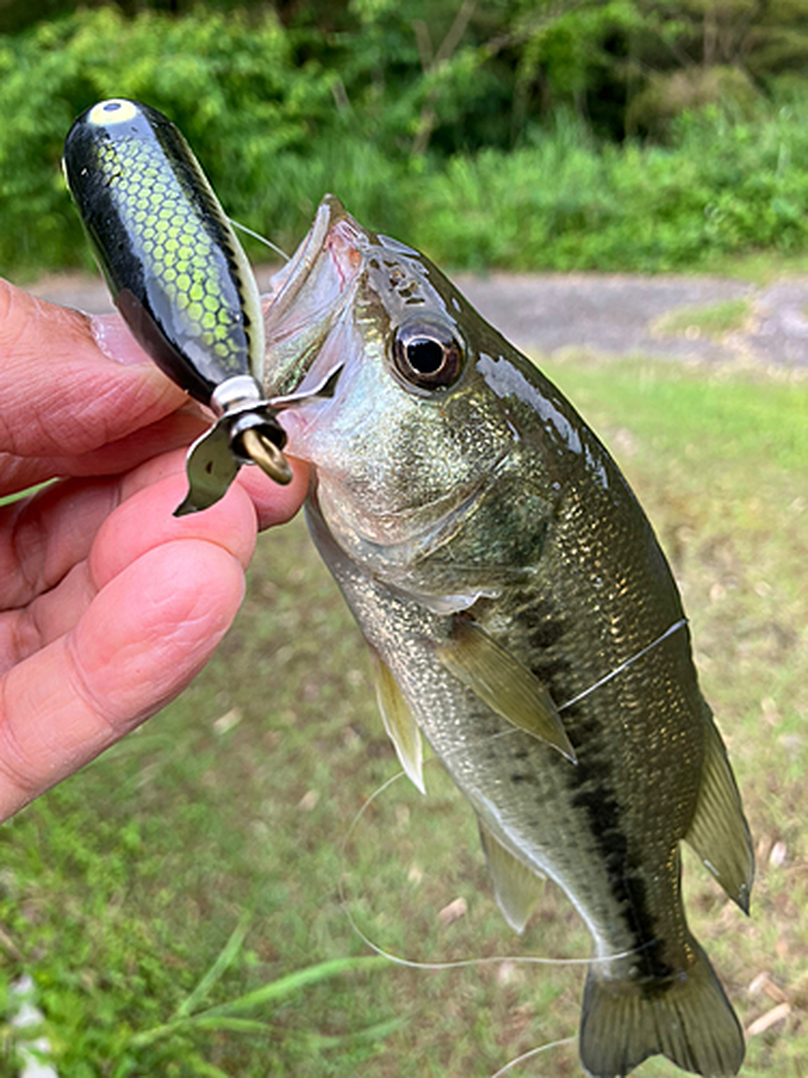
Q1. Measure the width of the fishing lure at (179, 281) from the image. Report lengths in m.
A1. My estimate is 0.019 meters.

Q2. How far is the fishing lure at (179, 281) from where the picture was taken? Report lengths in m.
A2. I'd estimate 0.157 meters.

